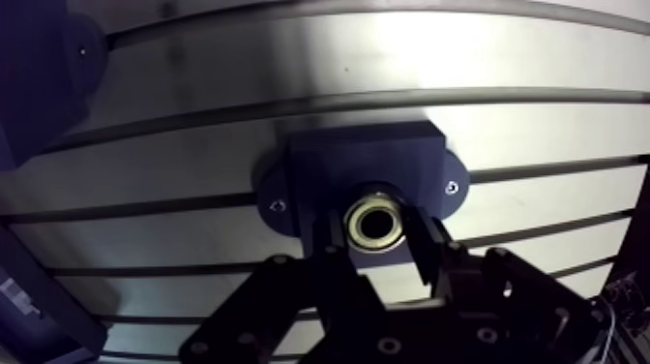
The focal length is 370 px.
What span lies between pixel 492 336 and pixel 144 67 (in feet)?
0.61

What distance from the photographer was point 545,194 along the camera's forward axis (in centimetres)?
21.4

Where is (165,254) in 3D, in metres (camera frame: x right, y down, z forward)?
(-0.094, 0.044, 0.226)

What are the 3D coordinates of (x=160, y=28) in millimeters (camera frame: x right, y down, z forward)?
(-76, -80, 165)

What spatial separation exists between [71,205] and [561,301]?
0.869 feet

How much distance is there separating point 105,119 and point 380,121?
14.9cm

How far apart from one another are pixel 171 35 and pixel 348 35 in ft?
0.29

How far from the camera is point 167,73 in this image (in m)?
0.17

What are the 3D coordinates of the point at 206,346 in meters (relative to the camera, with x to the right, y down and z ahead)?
(-0.027, 0.042, 0.088)

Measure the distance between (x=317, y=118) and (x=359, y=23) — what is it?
0.05m

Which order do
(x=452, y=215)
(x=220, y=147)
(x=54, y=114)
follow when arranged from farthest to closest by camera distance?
(x=452, y=215) > (x=220, y=147) > (x=54, y=114)

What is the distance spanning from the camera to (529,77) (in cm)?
17.6

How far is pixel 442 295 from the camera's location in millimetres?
120

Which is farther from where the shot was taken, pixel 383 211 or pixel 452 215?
pixel 452 215

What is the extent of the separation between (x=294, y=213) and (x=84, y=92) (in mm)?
132

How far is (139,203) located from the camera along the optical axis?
21.3 cm

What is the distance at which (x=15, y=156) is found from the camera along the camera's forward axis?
0.12 meters

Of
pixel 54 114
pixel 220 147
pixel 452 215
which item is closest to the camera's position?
pixel 54 114

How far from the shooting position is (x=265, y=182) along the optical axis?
0.636 ft

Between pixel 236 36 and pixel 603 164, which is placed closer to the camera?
pixel 236 36

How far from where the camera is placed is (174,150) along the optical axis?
7.57 inches

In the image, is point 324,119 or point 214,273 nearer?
point 324,119

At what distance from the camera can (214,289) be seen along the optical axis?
0.24 m
